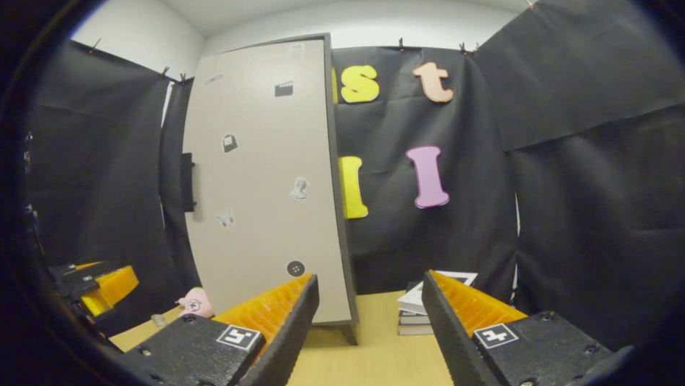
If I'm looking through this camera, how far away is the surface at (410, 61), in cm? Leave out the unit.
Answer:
103.9
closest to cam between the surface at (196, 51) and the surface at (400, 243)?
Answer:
surface at (400, 243)
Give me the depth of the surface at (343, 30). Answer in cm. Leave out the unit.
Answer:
116.0
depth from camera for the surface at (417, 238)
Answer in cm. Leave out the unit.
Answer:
103.4
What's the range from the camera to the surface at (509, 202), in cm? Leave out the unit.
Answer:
93.0
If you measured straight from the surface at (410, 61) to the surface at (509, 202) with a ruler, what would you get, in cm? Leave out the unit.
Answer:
99.3
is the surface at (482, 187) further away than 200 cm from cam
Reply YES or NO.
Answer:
NO
